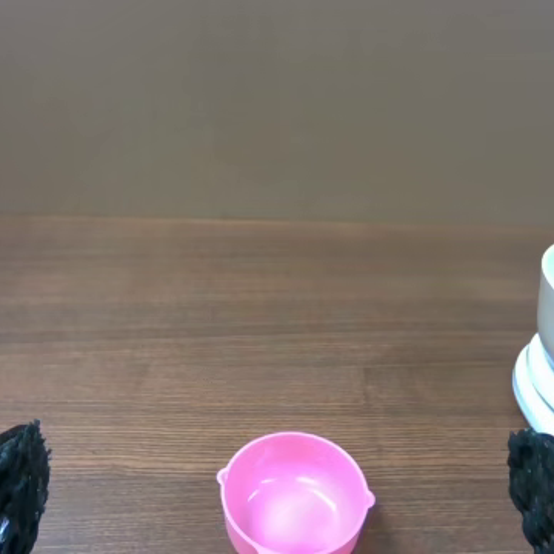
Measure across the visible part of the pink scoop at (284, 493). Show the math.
True size ≈ 7.6 cm
Edge pixels: (220, 493), (370, 493)
Size in the image = 370 − 220 = 150 px
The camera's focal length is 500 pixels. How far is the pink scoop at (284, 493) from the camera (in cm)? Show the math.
Depth = focal length × true size / size in the image = 500 × 7.6 / 150 = 25.3 cm
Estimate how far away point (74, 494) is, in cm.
27.9
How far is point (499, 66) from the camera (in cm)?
54.7
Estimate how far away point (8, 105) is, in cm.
54.6
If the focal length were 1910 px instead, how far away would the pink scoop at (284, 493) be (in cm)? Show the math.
Depth = focal length × true size / size in the image = 1910 × 7.6 / 150 = 96.8 cm
